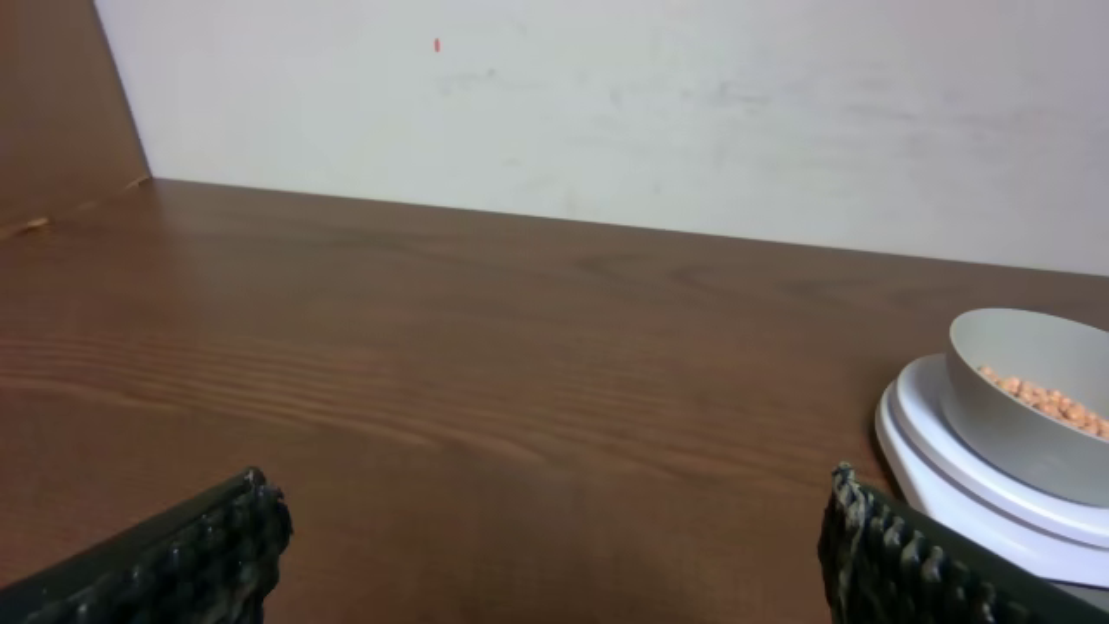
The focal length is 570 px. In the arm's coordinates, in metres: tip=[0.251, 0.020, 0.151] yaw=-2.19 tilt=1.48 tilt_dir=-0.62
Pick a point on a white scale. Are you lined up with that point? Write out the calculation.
White scale: at (1045, 531)
Spot straight below the gripper: below the image
Offset right in the image ≈ 0.238 m
Offset up in the image ≈ 0.109 m
Image right, in the arm's axes = (cos(yaw), sin(yaw)) = (cos(-2.19), sin(-2.19)) = (-0.580, -0.814)
Image up, in the arm's axes = (-sin(yaw), cos(yaw)) = (0.814, -0.580)
Move = offset right × image right + offset up × image up = 0.238 × (-0.580, -0.814) + 0.109 × (0.814, -0.580) = (-0.049, -0.257) m
New position = tip + move = (0.251, 0.020) + (-0.049, -0.257) = (0.202, -0.237) m
Distance to move = √((-0.049)² + (-0.257)²) = 0.262 m
Lined up (within 0.02 m)? 0.262 ≥ 0.02, so no
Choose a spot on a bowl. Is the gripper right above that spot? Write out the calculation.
Bowl: at (1037, 347)
Spot straight below the gripper: below the image
Offset right in the image ≈ 0.286 m
Offset up in the image ≈ 0.207 m
Image right, in the arm's axes = (cos(yaw), sin(yaw)) = (cos(-2.19), sin(-2.19)) = (-0.580, -0.814)
Image up, in the arm's axes = (-sin(yaw), cos(yaw)) = (0.814, -0.580)
Move = offset right × image right + offset up × image up = 0.286 × (-0.580, -0.814) + 0.207 × (0.814, -0.580) = (0.003, -0.353) m
New position = tip + move = (0.251, 0.020) + (0.003, -0.353) = (0.254, -0.333) m
Distance to move = √(0.003² + (-0.353)²) = 0.353 m
Lined up (within 0.02 m)? 0.353 ≥ 0.02, so no
